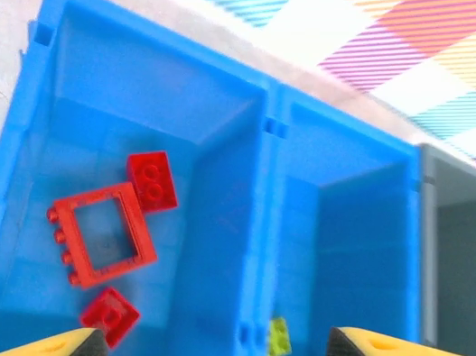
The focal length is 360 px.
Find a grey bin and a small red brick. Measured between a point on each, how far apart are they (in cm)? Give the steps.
Grey bin: at (466, 266), depth ≈ 39.7 cm
Small red brick: at (152, 180), depth ≈ 28.5 cm
Offset in the image plane ≈ 34.6 cm
Depth offset = 39.7 - 28.5 = 11.2 cm
Distance = √(offset in the image plane² + depth offset²) = √(34.6² + 11.2²) = 36.4 cm
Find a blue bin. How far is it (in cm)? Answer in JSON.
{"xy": [327, 221], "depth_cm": 36.8}
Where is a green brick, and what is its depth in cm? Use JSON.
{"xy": [278, 339], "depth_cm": 31.8}
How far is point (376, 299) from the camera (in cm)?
29.6
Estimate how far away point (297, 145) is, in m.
0.31
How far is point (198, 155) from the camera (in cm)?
32.3
